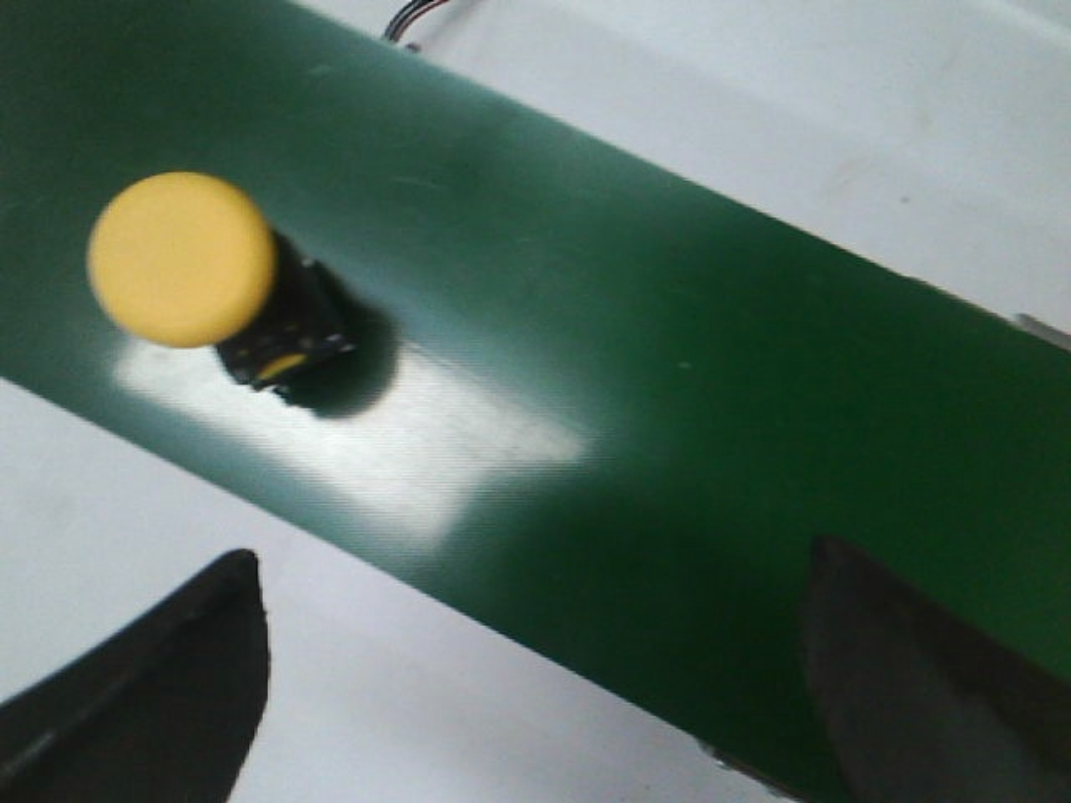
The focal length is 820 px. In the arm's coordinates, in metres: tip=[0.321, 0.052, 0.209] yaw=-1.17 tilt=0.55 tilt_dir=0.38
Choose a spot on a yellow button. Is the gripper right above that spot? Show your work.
Yellow button: at (179, 243)
Spot straight below the gripper: (544, 575)
Offset right in the image ≈ -0.064 m
Offset up in the image ≈ 0.063 m
Image right, in the arm's axes = (cos(yaw), sin(yaw)) = (cos(-1.17), sin(-1.17)) = (0.390, -0.921)
Image up, in the arm's axes = (-sin(yaw), cos(yaw)) = (0.921, 0.390)
Move = offset right * image right + offset up * image up = -0.064 * (0.390, -0.921) + 0.063 * (0.921, 0.390) = (0.033, 0.084) m
Goal = tip + move = (0.321, 0.052) + (0.033, 0.084) = (0.354, 0.136) m
Length of the move = sqrt(0.033^2 + 0.084^2) = 0.090 m
Lined up (within 0.02 m)? 0.090 >= 0.02, so no
